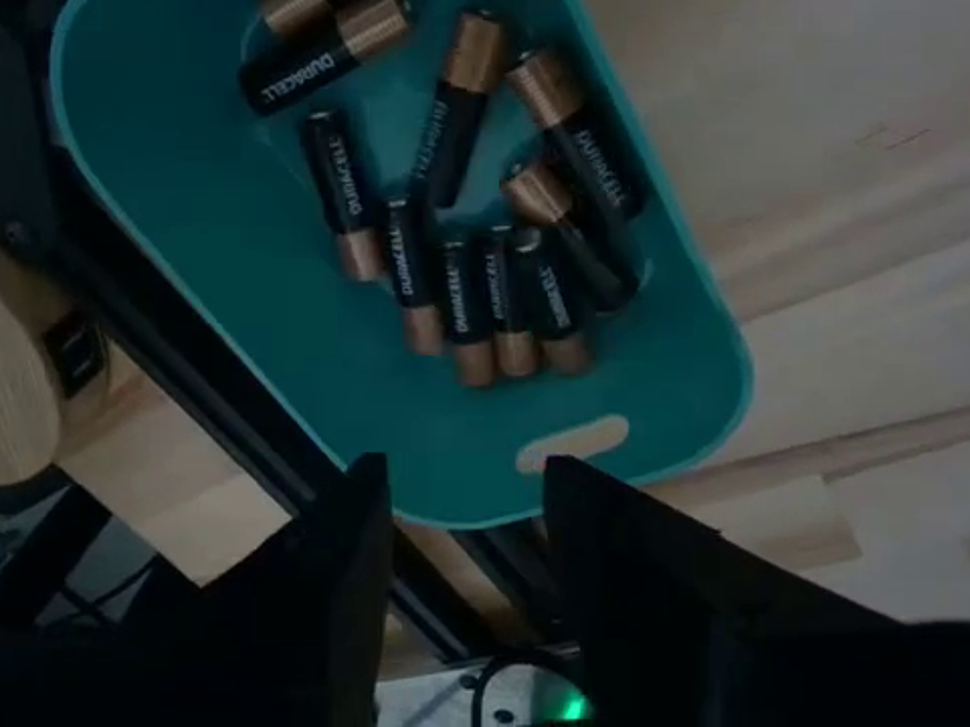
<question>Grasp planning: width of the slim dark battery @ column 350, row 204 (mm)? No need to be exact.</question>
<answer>14</answer>
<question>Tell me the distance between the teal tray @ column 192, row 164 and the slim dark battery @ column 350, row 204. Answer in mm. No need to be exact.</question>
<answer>44</answer>
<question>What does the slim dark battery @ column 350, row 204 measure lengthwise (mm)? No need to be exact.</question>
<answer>48</answer>
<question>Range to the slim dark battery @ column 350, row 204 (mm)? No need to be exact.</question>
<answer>185</answer>
